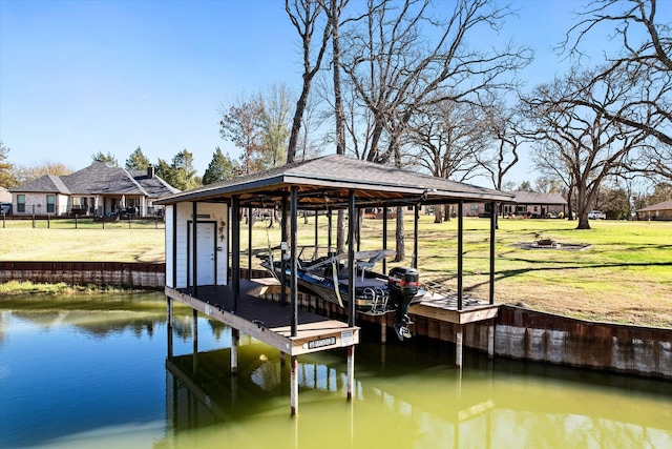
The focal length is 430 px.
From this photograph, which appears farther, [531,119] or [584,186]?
[584,186]

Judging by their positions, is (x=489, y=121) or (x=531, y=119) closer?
(x=489, y=121)

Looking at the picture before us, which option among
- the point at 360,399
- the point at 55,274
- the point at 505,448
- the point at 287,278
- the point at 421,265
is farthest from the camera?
the point at 55,274

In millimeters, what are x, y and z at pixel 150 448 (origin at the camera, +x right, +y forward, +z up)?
(-2459, 5676, -2968)

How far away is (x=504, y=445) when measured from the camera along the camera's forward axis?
590 centimetres

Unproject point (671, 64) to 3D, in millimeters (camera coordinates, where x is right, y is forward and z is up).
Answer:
(8457, 10781, 4023)

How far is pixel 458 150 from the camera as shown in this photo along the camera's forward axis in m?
29.1

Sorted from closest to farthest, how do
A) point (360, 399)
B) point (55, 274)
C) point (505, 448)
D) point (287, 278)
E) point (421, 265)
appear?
1. point (505, 448)
2. point (360, 399)
3. point (287, 278)
4. point (421, 265)
5. point (55, 274)

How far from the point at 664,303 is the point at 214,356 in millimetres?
9605

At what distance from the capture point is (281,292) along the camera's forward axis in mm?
8570

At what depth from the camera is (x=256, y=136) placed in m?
30.6

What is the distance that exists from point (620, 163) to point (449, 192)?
526 inches

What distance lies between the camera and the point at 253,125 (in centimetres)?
3058

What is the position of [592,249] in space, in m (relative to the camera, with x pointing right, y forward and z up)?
(9.74, 16.23, -0.96)

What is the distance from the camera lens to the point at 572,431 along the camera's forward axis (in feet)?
20.1

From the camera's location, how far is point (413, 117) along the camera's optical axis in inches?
652

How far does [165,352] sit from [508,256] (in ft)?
38.0

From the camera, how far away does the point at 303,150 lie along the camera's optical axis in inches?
1064

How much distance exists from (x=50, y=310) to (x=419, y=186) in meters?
12.4

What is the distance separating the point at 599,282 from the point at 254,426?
9.21 meters

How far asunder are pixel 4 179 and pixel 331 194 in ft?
166

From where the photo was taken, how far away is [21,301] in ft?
47.3

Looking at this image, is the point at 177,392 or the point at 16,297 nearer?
the point at 177,392
